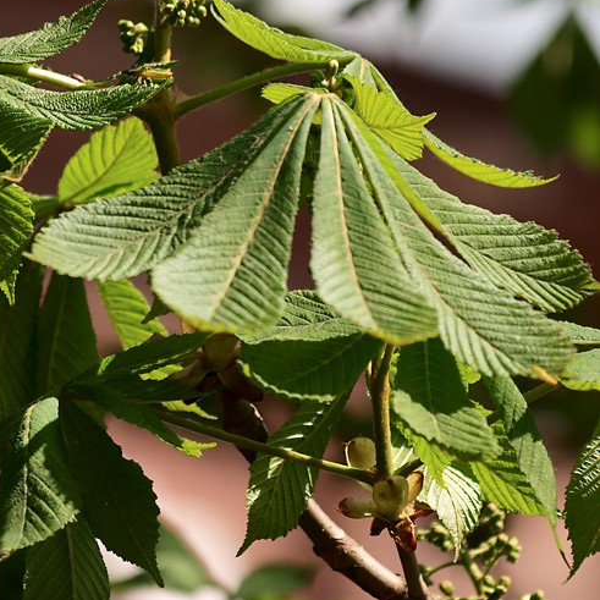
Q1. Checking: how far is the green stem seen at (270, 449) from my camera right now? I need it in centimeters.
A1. 60.3

